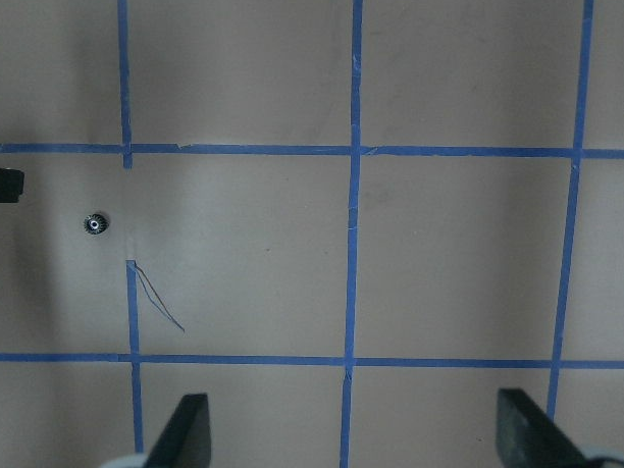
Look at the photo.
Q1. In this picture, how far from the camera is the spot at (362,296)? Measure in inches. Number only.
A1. 21.0

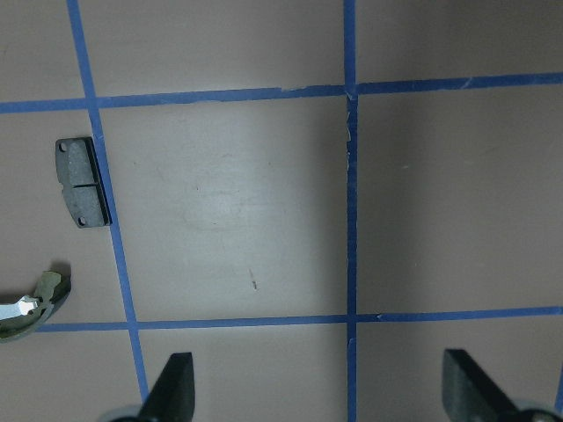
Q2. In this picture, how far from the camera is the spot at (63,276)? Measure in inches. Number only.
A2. 17.0

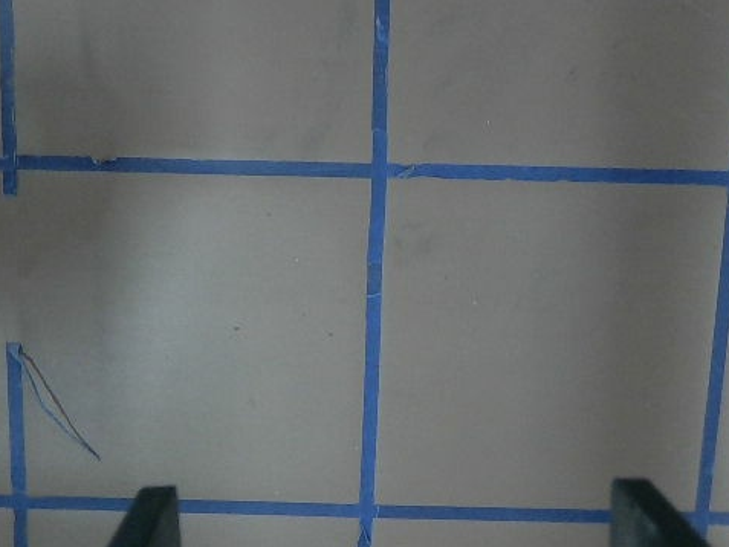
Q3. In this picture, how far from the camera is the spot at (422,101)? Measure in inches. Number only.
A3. 18.3

